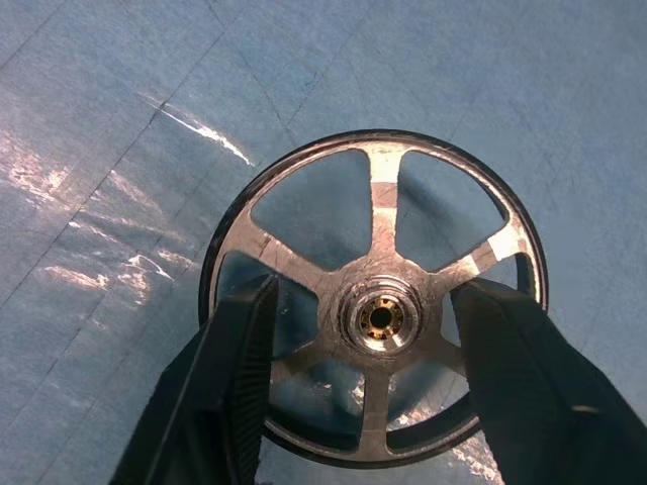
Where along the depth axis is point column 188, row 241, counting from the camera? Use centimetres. ~12 centimetres
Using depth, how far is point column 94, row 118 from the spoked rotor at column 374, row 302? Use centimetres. ~10 centimetres
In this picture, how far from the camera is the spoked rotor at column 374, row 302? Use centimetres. ~9 centimetres
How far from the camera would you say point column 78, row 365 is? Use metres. ~0.11 metres
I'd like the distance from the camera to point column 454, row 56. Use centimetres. ~15 centimetres
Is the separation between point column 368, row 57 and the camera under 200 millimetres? yes
